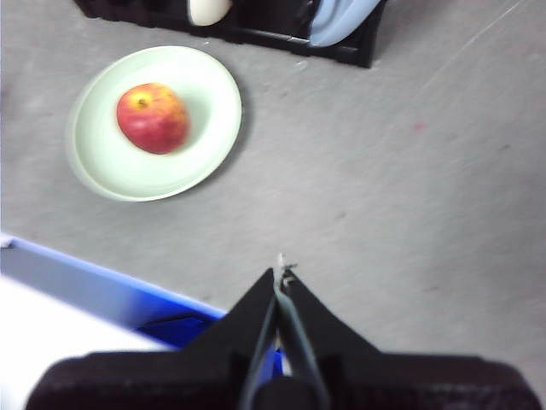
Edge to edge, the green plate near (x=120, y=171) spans 20 centimeters.
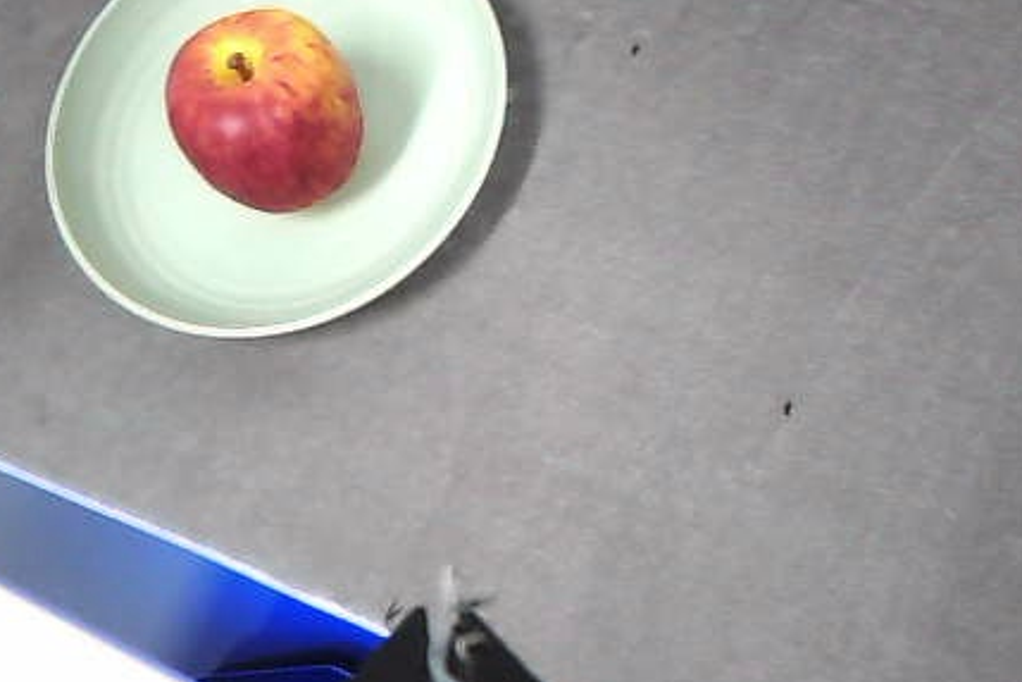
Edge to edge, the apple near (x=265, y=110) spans 7 centimeters.
